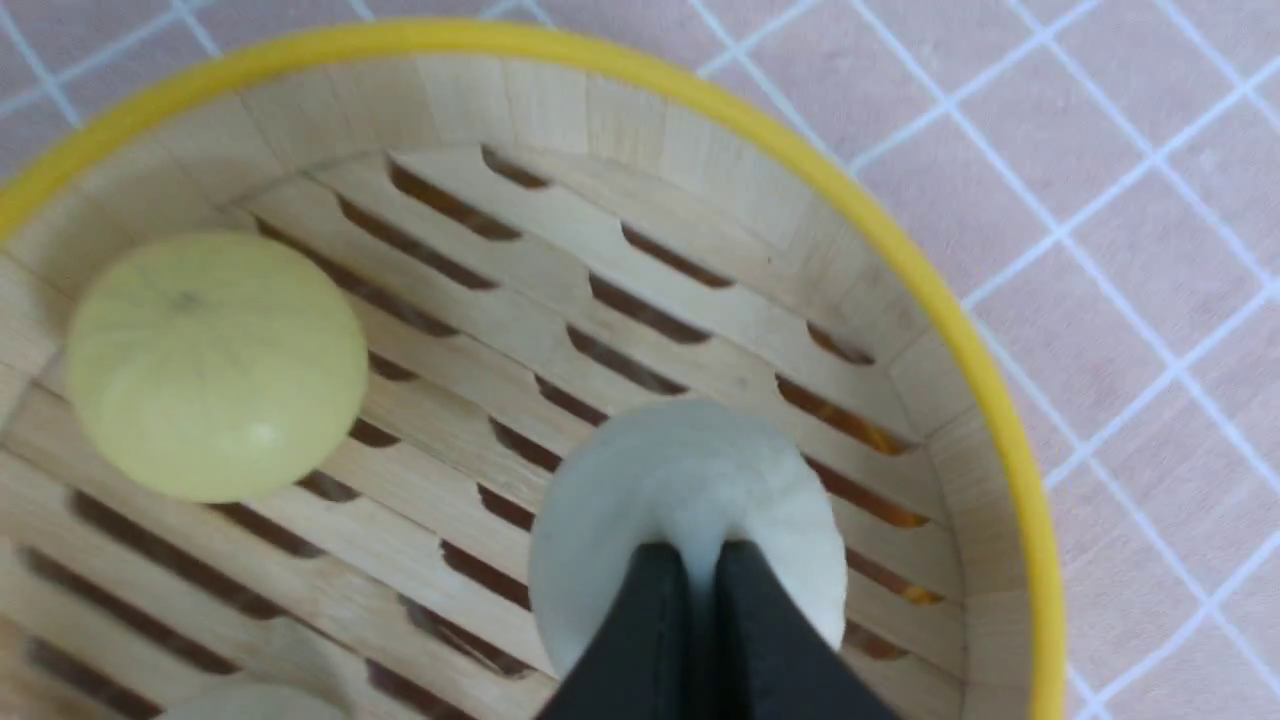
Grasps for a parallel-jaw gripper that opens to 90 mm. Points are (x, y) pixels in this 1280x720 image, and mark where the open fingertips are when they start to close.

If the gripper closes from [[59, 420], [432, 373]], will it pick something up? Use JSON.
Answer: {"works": true}

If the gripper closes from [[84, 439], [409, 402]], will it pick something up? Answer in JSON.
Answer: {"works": true}

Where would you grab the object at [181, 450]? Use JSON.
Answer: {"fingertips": [[121, 528], [363, 251]]}

